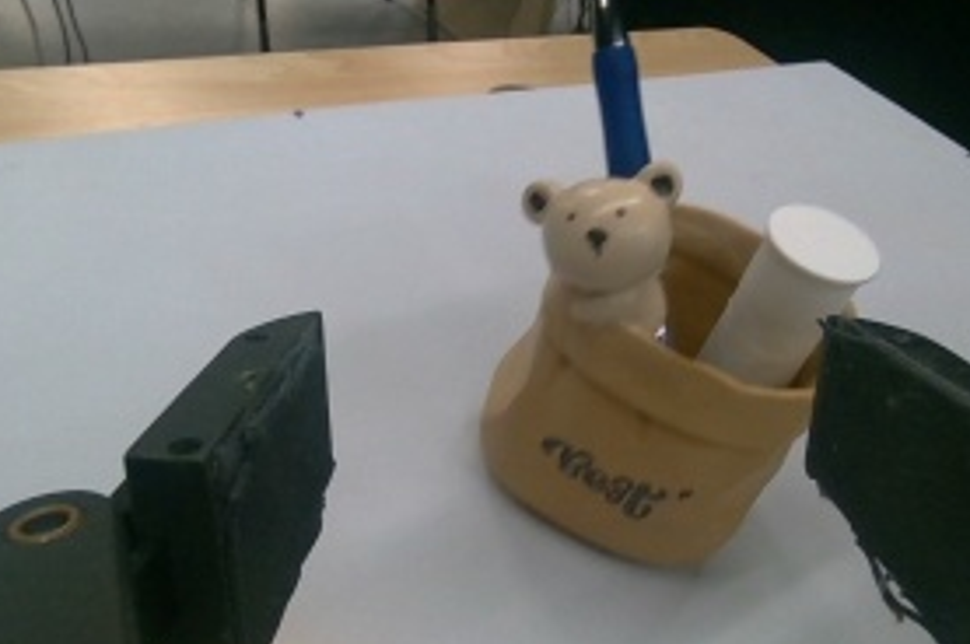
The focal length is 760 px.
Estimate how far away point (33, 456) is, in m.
0.21
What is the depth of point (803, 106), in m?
0.48
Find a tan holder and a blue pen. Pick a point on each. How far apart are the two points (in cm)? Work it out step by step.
Tan holder: pixel (635, 442), depth ≈ 18.4 cm
Blue pen: pixel (614, 64), depth ≈ 19.1 cm
Difference in the image plane ≈ 9.4 cm
Depth difference = 19.1 − 18.4 = 0.7 cm
Total distance = √(difference in the image plane² + depth difference²) = √(9.4² + 0.7²) = 9.4 cm
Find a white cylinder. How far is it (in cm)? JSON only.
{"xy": [817, 260], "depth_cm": 17.0}
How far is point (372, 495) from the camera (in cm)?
21.8
